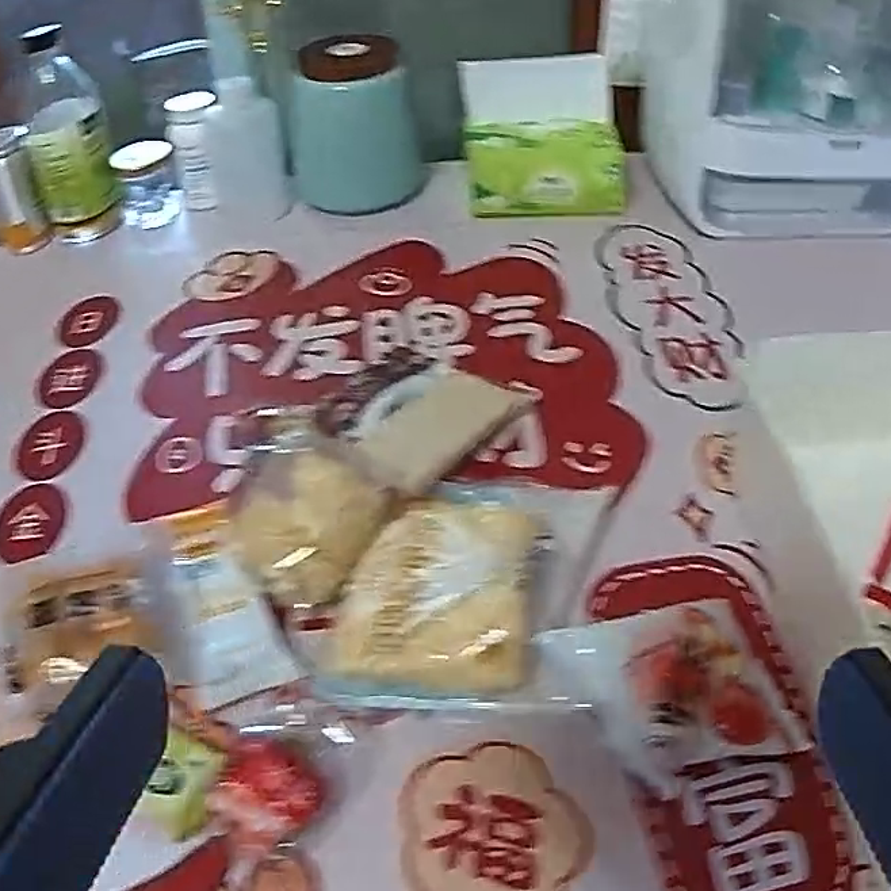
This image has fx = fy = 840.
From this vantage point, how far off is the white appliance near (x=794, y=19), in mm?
The white appliance near (x=794, y=19) sits 541 millimeters from the camera.
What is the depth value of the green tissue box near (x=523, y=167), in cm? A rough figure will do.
From the lens, the green tissue box near (x=523, y=167) is about 65 centimeters away.
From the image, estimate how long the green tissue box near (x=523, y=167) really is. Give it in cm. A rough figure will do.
Tip to tip, the green tissue box near (x=523, y=167) measures about 13 centimeters.
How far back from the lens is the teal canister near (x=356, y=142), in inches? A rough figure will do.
The teal canister near (x=356, y=142) is at a depth of 25 inches.
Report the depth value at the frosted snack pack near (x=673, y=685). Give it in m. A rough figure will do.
In this image, the depth of the frosted snack pack near (x=673, y=685) is roughly 0.34 meters.
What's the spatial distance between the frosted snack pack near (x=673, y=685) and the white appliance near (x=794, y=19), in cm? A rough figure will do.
The direct distance between the frosted snack pack near (x=673, y=685) and the white appliance near (x=794, y=19) works out to 49 centimeters.
